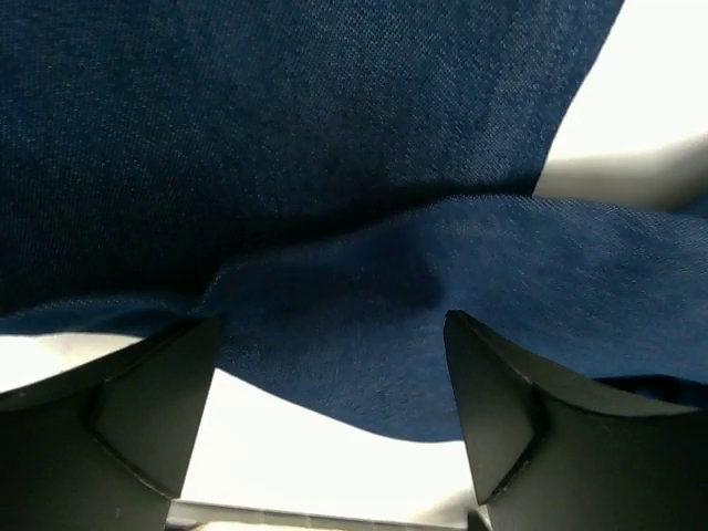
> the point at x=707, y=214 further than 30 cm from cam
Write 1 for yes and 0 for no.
0
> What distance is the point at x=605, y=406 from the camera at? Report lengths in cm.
6.6 cm
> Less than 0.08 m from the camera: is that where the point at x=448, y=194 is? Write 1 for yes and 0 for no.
0
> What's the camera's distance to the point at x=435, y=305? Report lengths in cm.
15.3 cm
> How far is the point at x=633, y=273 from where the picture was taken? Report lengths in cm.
15.1 cm
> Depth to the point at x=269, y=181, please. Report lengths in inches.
4.4 in
